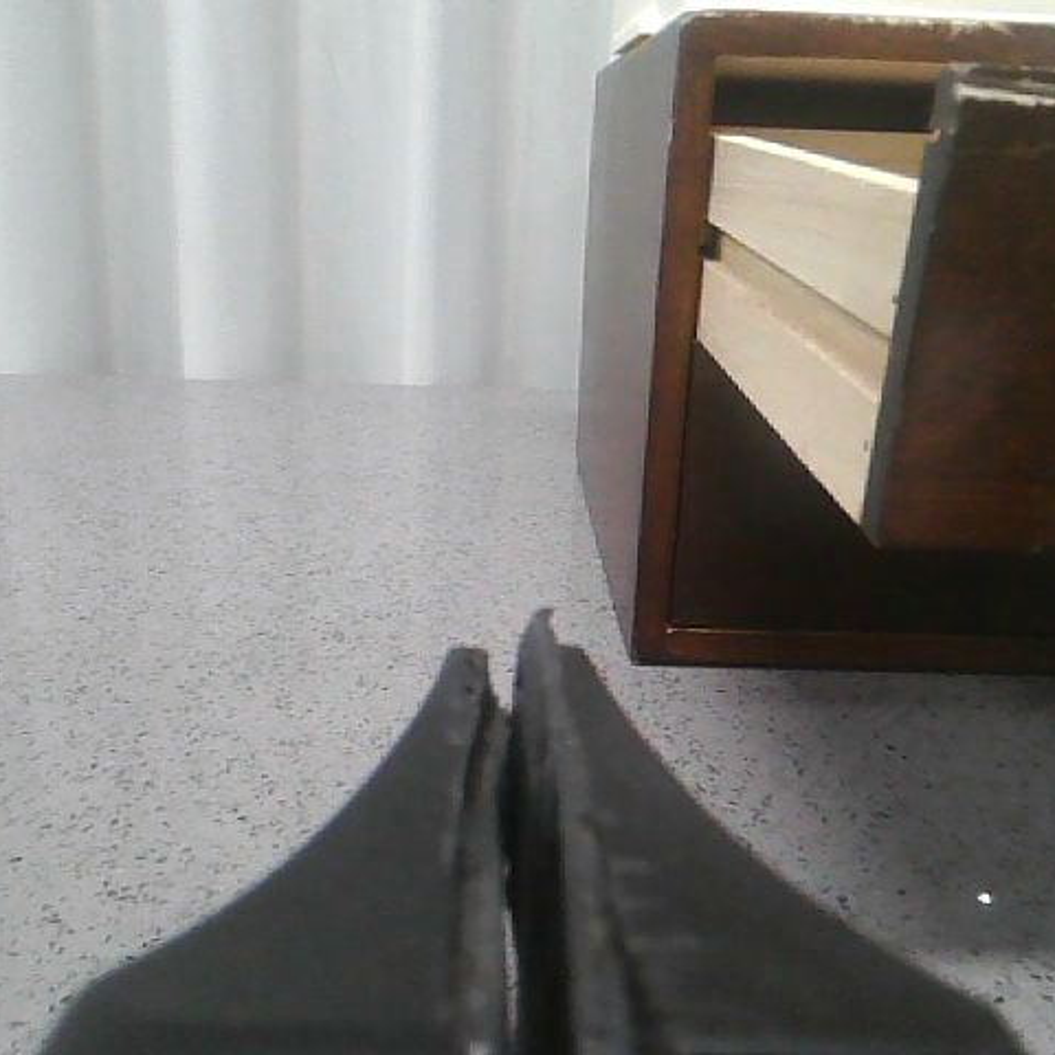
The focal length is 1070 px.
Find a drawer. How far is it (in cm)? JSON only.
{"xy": [965, 313], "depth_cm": 17.2}
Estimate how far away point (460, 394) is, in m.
0.775
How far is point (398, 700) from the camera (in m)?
0.350
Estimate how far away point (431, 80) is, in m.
0.740
